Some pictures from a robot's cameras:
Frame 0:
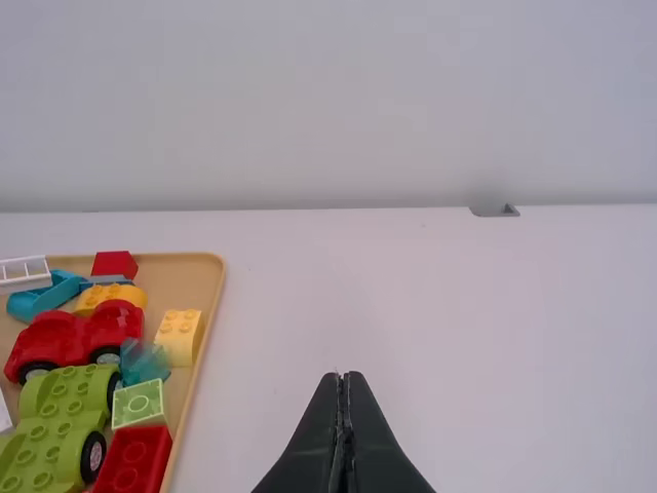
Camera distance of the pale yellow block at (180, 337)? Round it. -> approximately 33 cm
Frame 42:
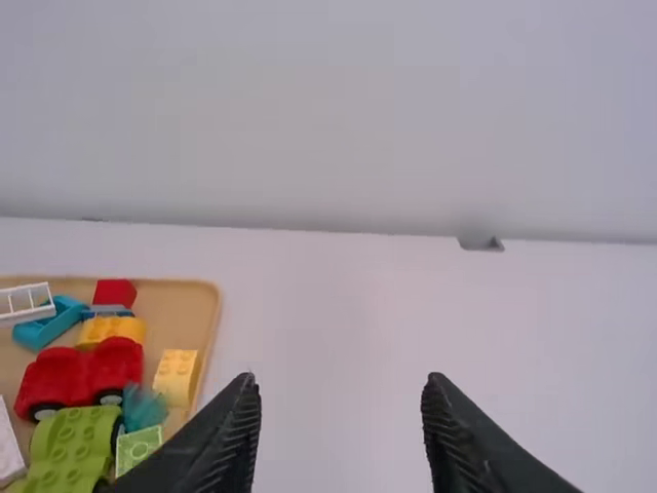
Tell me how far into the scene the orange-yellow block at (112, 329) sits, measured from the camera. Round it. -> approximately 39 cm
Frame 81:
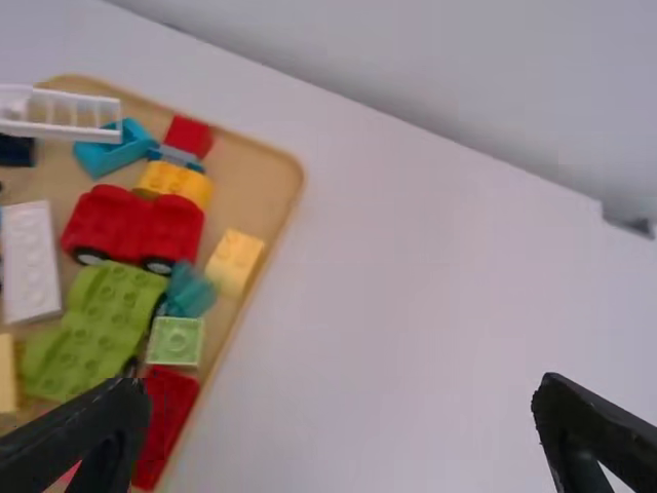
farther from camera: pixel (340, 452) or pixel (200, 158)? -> pixel (200, 158)
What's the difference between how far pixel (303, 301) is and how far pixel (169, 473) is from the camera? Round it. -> approximately 8 cm
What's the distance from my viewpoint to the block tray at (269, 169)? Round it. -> approximately 39 cm
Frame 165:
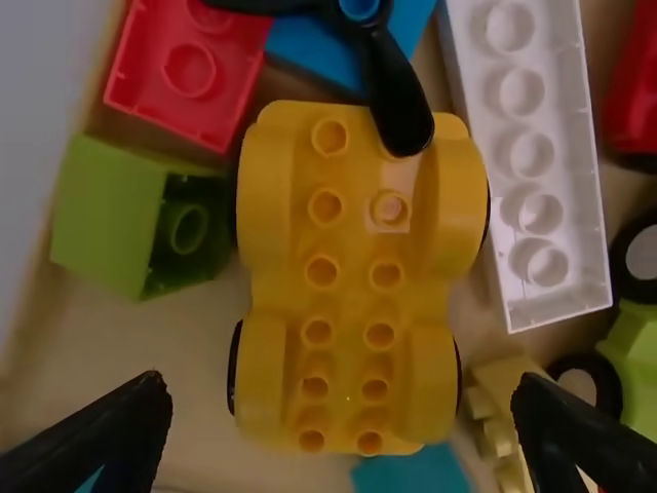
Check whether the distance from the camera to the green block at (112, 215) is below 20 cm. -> yes
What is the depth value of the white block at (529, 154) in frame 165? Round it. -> approximately 11 cm
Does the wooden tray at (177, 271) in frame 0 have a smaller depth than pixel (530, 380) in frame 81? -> no
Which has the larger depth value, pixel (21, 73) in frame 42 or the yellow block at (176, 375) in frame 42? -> pixel (21, 73) in frame 42
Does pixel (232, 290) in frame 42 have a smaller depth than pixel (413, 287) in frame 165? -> no
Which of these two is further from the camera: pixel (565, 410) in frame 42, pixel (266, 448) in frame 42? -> pixel (565, 410) in frame 42
